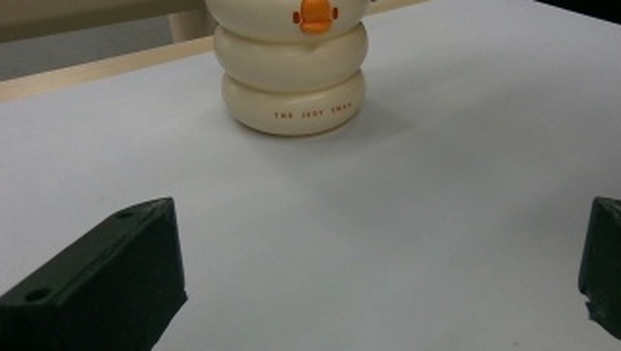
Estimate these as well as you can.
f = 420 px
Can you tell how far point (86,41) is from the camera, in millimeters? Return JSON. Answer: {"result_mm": 1652}
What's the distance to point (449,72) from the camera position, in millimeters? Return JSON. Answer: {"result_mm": 374}
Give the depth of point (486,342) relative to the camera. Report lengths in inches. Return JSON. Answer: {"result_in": 6.7}
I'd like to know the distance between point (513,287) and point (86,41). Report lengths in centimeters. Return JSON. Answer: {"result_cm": 181.9}
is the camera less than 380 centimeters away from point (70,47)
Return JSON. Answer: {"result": true}
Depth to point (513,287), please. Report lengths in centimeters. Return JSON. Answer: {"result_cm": 19.0}
